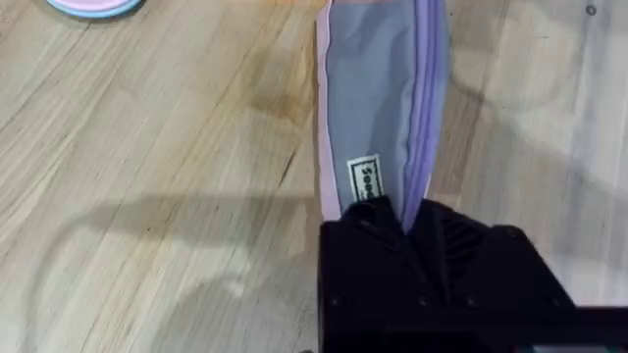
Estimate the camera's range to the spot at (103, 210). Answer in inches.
9.2 inches
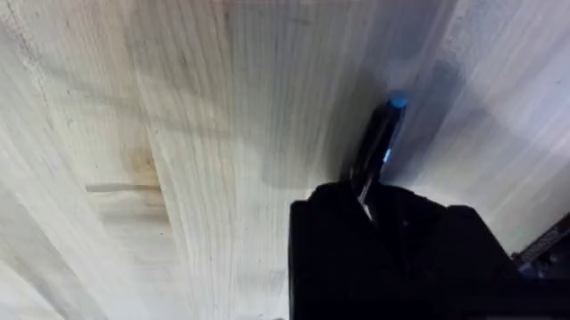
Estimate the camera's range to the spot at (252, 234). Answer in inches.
9.7 inches
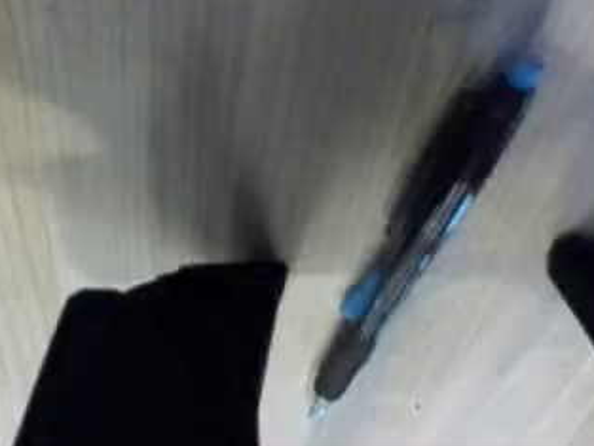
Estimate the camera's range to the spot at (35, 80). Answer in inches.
5.9 inches
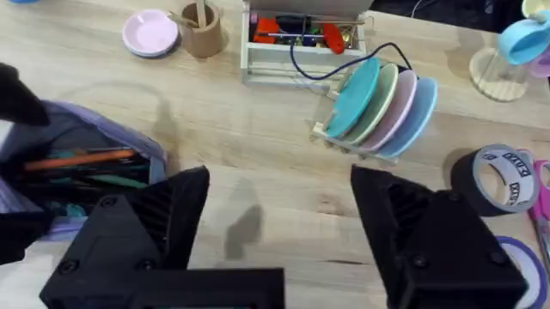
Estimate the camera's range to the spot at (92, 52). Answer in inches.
18.2 inches
